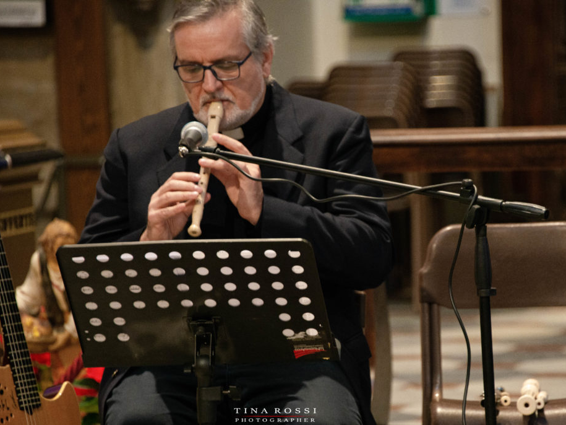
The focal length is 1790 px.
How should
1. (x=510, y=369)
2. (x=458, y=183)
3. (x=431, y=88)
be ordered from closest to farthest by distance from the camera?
(x=458, y=183)
(x=510, y=369)
(x=431, y=88)

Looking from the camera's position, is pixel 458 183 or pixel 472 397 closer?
pixel 458 183

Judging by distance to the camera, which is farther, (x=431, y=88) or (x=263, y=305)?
(x=431, y=88)

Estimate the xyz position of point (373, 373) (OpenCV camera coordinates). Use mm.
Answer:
(372, 657, 7338)

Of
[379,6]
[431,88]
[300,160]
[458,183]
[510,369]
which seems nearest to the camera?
[458,183]

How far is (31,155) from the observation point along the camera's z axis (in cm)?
789

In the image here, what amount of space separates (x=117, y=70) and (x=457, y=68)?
544 cm

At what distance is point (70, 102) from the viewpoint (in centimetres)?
1224

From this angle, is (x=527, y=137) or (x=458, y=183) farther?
(x=527, y=137)

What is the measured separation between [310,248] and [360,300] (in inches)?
56.0

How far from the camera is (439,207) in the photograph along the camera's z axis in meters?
12.9

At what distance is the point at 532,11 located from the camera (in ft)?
55.8

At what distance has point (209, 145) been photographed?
4.39 meters

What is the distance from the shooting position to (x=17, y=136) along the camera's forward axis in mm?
8128

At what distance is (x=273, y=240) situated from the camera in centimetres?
404

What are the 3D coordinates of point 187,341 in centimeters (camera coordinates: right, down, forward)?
(-24, 32, 444)

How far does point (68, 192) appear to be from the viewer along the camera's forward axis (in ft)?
40.7

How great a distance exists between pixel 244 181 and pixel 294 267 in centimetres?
62

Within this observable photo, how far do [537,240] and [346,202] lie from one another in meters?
0.95

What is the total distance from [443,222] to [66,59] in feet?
9.45

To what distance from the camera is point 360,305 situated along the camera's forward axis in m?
5.43

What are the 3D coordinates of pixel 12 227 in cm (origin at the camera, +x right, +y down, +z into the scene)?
(-114, 6, 757)

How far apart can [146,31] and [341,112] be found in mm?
6881
